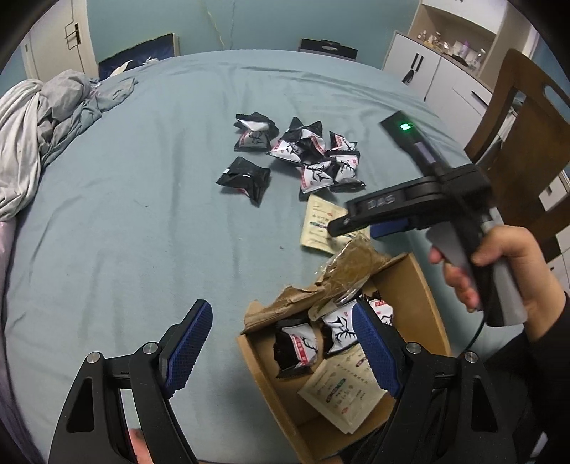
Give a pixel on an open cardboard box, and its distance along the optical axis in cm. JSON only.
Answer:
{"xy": [423, 303], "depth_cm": 17.9}

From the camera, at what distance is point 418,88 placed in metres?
1.032

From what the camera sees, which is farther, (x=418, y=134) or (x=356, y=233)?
(x=356, y=233)

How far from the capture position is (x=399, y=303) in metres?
0.210

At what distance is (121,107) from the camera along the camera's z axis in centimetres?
37.0

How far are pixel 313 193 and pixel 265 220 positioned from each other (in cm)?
7.9

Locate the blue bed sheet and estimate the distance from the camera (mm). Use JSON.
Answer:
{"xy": [143, 214], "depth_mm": 249}

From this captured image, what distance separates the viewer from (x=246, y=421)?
0.166 metres

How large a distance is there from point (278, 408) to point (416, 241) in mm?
284

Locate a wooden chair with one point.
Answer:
(516, 136)

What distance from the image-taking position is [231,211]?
266 mm

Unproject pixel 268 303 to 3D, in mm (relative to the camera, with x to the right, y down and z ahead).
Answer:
(-14, 62, 223)

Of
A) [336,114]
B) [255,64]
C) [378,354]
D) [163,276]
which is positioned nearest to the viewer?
[378,354]

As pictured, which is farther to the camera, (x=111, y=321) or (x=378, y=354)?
(x=111, y=321)

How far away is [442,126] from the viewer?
0.502 m

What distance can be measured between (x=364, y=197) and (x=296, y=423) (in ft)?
0.769

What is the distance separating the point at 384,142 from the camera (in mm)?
378

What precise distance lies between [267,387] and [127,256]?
21.9 centimetres

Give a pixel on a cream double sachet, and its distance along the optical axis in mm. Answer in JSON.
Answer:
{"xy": [317, 224], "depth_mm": 273}

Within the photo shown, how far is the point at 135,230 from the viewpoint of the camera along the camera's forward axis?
23.7 centimetres

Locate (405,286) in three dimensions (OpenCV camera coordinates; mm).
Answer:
(125, 43, 197)
